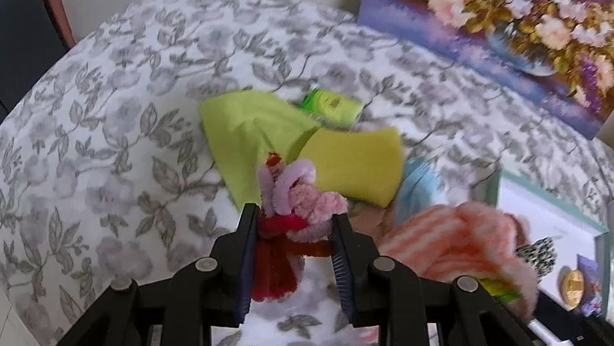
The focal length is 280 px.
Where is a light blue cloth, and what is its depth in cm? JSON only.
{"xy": [420, 189], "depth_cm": 26.3}
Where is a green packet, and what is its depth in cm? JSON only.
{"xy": [341, 111], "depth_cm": 31.6}
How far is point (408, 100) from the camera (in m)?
0.371
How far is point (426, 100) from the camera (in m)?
0.373
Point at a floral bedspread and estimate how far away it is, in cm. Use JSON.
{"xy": [97, 181], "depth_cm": 27.8}
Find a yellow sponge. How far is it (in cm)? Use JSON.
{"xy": [362, 167], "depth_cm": 23.7}
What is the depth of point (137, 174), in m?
0.288
